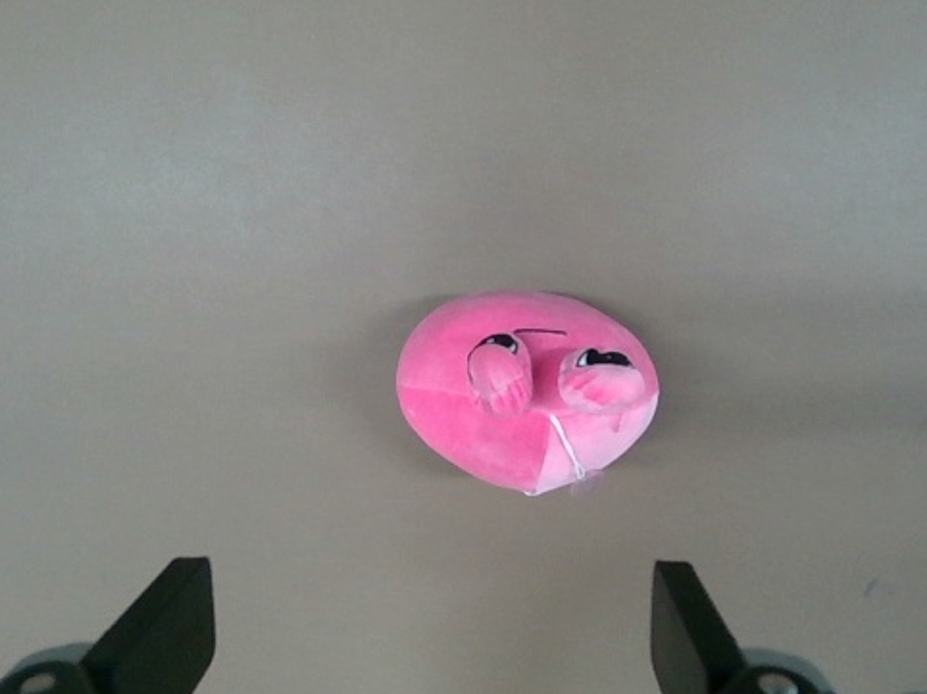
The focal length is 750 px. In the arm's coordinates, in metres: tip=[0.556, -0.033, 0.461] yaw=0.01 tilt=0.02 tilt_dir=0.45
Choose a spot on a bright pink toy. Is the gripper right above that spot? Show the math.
Bright pink toy: pixel (552, 412)
Going straight down, the gripper lands at: (457, 372)
Gap right in the image ≈ 0.065 m
Gap up in the image ≈ -0.028 m
Image right, in the arm's axes = (cos(yaw), sin(yaw)) = (cos(0.01), sin(0.01)) = (1.000, 0.010)
Image up, in the arm's axes = (-sin(yaw), cos(yaw)) = (-0.010, 1.000)
Move = gap right · image right + gap up · image up = 0.065 · (1.000, 0.010) + (-0.028) · (-0.010, 1.000) = (0.065, -0.027) m
New position = tip + move = (0.556, -0.033) + (0.065, -0.027) = (0.621, -0.060) m
Length of the move = √(0.065² + (-0.027)²) = 0.070 m
Lined up (within 0.02 m)? 0.070 ≥ 0.02, so no
